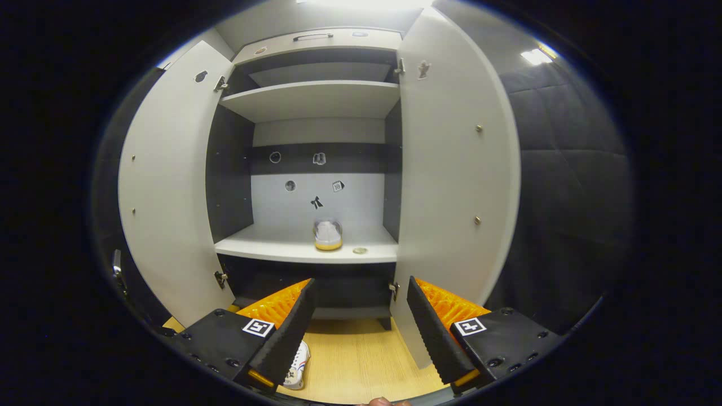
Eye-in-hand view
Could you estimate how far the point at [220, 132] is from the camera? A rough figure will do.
13 inches.

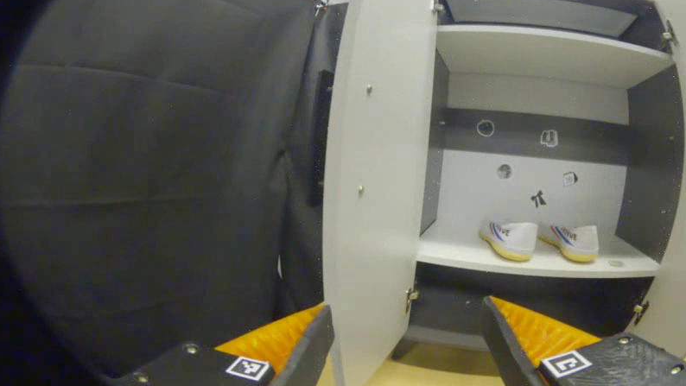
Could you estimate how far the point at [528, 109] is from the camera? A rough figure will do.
22 inches.

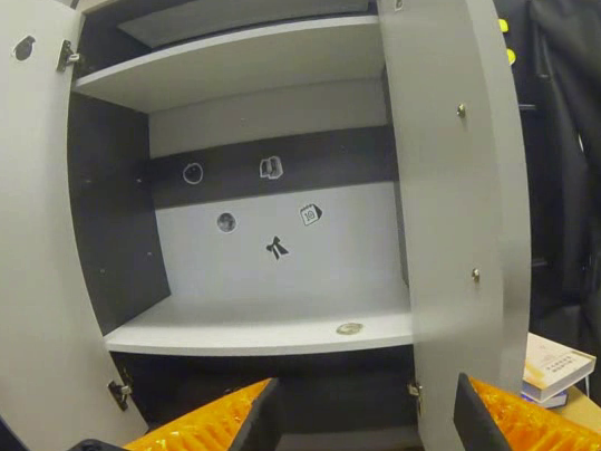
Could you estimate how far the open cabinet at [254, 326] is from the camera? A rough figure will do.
19 inches.

